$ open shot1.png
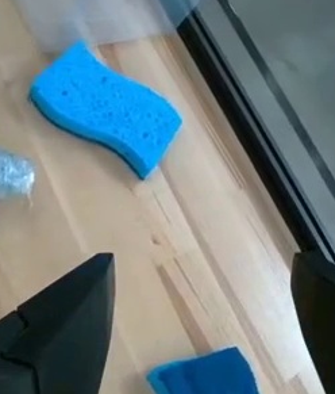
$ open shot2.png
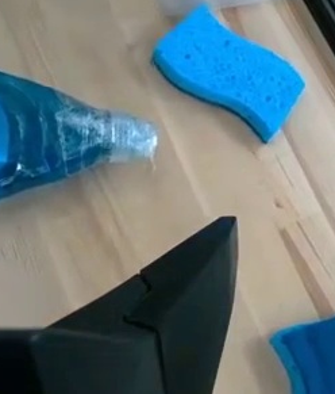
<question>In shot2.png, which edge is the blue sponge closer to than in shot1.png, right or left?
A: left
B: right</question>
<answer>B</answer>
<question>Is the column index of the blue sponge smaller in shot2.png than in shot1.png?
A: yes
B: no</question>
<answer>B</answer>
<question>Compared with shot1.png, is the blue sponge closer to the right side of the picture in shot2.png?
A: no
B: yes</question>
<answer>B</answer>
